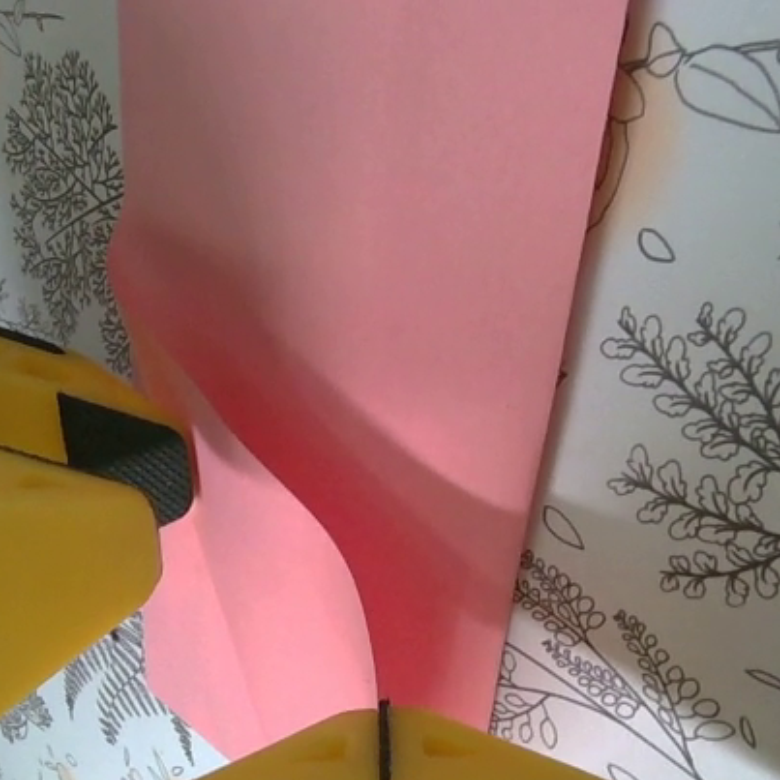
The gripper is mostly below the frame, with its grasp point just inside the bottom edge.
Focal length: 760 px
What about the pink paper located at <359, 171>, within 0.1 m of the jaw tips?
yes

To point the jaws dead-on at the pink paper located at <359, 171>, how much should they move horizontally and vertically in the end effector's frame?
left 0.003 m, then up 0.063 m

